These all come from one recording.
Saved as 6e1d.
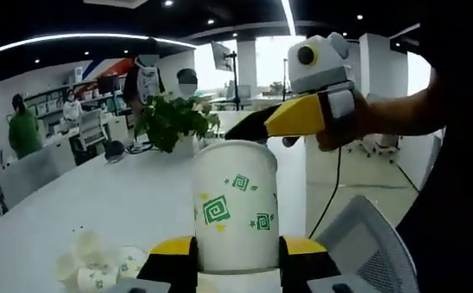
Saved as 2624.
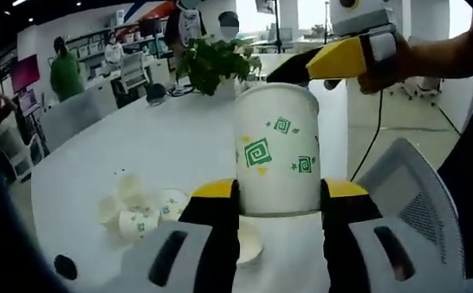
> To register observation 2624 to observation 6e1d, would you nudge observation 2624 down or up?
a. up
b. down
b. down
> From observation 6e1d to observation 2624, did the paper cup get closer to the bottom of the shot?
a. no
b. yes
a. no
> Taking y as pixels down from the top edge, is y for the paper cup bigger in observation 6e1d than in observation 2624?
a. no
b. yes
b. yes
